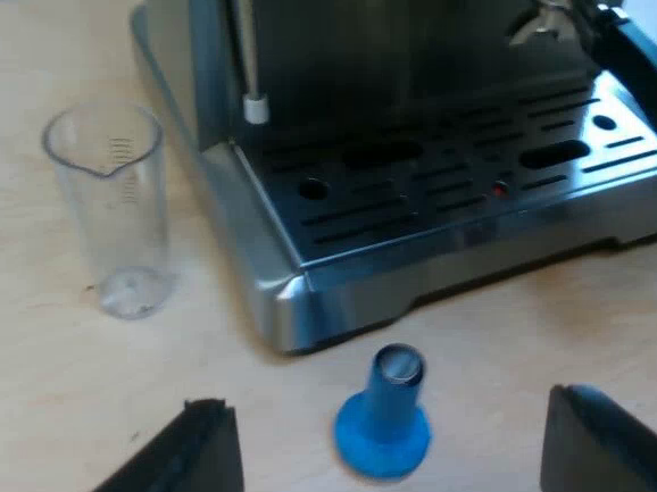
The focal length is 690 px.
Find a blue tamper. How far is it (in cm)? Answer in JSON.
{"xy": [384, 415], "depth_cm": 32.3}
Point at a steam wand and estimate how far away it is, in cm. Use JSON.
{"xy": [250, 68], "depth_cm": 37.9}
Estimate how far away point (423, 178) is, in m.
0.424
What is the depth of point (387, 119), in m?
0.459
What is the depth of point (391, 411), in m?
0.320
